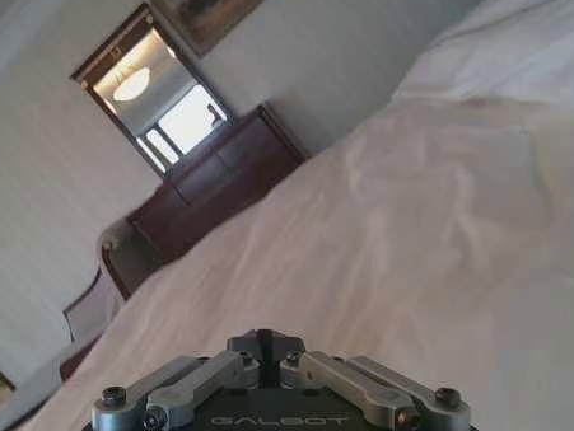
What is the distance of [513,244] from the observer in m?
0.417

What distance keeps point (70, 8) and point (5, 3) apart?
40.3 cm

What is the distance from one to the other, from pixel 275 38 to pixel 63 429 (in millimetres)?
2932

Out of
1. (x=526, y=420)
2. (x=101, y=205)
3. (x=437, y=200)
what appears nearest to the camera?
(x=526, y=420)

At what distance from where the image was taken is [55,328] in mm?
3893

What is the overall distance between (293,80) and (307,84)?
9.7cm

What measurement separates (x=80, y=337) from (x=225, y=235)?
283.5 cm

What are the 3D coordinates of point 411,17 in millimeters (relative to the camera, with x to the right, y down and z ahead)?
(777, -1247, 3252)

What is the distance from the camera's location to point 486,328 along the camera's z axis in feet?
1.092

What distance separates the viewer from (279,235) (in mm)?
960

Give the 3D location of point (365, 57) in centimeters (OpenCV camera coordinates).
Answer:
(50.5, -102.1, 332.5)

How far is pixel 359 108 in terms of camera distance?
341.2cm

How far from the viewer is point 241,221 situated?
1.414m

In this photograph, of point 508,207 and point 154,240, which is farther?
point 154,240

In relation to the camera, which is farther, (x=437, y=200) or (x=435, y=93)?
(x=435, y=93)

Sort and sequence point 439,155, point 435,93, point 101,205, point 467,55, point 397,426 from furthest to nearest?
1. point 101,205
2. point 435,93
3. point 467,55
4. point 439,155
5. point 397,426

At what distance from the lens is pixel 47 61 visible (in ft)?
11.054

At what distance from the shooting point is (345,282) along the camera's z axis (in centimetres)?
58.5

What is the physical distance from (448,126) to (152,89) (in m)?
2.941

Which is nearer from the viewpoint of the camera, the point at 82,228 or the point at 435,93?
the point at 435,93

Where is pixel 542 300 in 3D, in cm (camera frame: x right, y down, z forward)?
(15.7, 5.3, 32.1)

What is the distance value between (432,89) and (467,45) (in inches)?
7.33

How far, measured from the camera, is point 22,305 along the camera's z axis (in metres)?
3.848
